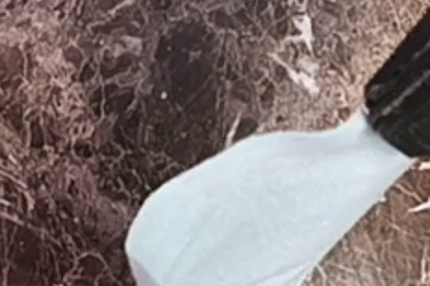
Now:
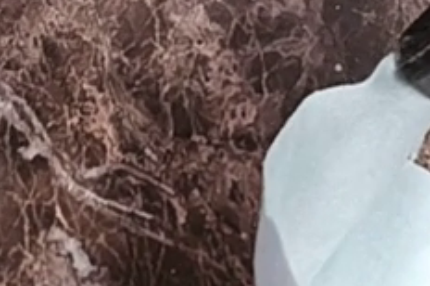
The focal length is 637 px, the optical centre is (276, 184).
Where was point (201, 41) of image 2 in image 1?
[57, 76]
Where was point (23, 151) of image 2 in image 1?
out of view
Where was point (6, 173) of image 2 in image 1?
out of view
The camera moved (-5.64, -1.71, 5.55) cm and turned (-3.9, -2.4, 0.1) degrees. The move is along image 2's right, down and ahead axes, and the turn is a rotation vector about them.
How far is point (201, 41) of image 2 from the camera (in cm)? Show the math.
Match in image 1: (57, 76)
Lens distortion: too large to triangulate
Estimated depth ≈ 19.3 cm
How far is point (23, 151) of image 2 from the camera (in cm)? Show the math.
Match in image 1: out of view, so can't triangulate
Estimated depth ≈ 16.7 cm
